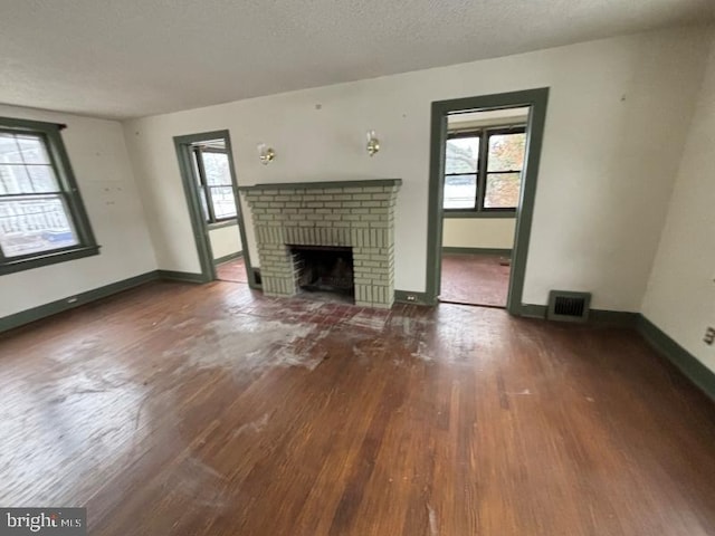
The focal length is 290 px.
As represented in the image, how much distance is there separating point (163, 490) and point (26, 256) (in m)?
3.88

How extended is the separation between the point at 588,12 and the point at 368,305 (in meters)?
3.05

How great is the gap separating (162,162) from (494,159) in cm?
543

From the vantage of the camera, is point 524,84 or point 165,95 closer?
point 524,84

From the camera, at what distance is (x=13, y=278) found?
3387 mm

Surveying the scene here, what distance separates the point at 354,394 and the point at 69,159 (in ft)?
15.8

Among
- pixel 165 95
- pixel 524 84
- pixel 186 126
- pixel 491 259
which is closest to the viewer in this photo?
pixel 524 84

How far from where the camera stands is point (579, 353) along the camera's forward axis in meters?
2.44

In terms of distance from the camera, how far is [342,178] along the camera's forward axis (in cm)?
342

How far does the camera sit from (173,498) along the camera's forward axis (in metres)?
1.43

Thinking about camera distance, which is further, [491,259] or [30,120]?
[491,259]

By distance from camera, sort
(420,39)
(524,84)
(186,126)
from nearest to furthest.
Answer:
(420,39)
(524,84)
(186,126)

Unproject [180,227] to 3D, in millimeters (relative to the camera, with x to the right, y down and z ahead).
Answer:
(-2815, -648, 4543)

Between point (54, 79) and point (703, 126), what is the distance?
5403 mm

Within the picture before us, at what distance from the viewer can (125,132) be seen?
4.37 metres

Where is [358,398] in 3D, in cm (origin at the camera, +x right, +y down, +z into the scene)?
(0, 93, 205)

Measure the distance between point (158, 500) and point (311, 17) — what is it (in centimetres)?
289

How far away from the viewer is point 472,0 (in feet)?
5.64

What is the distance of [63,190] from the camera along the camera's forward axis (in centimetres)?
382

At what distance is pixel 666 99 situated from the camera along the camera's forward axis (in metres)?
2.29

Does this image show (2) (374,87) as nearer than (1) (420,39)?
No

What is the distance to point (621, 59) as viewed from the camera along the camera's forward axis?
2322 millimetres

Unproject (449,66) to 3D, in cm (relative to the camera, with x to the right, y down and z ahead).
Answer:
(89, -194, 275)
